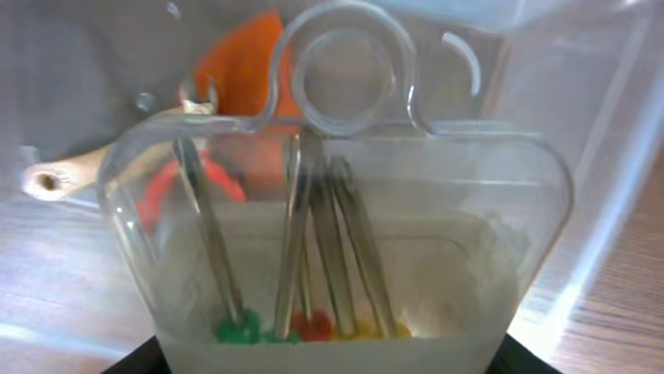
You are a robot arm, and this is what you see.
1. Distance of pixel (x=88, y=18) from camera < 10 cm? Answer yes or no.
no
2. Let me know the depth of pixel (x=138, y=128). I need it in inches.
8.4 in
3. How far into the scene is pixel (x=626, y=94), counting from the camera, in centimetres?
19.5 cm
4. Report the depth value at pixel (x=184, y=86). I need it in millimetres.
207 mm
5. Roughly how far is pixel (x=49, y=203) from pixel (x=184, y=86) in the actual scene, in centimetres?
13.2 cm
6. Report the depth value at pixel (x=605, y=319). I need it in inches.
9.3 in
